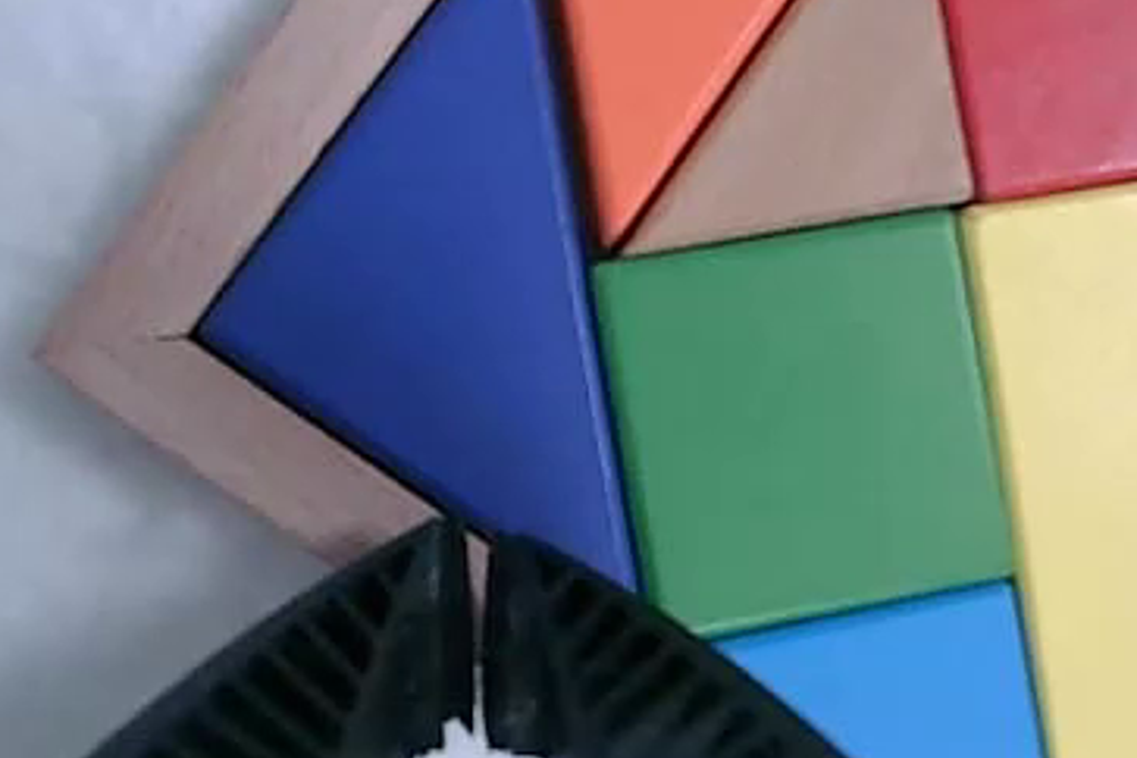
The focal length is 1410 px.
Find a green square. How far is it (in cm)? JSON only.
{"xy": [800, 421], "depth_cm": 12.9}
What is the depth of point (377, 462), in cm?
12.7
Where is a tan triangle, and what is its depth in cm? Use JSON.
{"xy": [831, 120], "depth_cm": 12.9}
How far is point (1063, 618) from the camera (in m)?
0.13
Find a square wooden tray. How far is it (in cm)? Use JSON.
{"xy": [364, 48], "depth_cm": 12.7}
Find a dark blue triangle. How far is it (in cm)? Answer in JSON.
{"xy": [427, 277], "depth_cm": 12.7}
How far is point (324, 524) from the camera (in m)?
0.12
